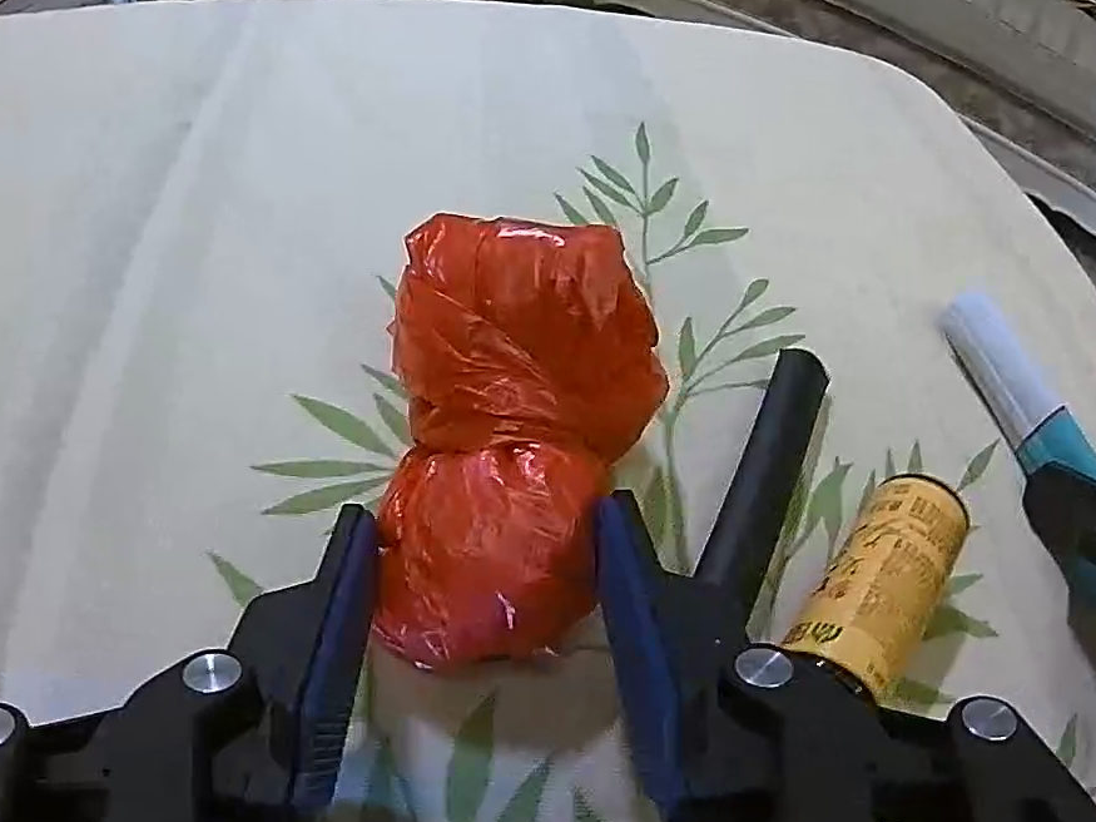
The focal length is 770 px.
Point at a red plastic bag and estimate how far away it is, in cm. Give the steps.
Location: (526, 361)
Edge pixels: (509, 656), (538, 225)
Size in pixels = √((538 - 509)² + (656 - 225)²) = 432 px
Physical size ≈ 7.2 cm
Distance from the camera = focal length · physical size / size in pixels = 770 · 7.2 / 432 = 12.8 cm
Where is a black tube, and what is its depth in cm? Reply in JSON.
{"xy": [742, 543], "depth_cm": 13.8}
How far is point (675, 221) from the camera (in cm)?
21.6
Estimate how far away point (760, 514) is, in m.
0.143
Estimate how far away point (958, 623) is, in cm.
13.6
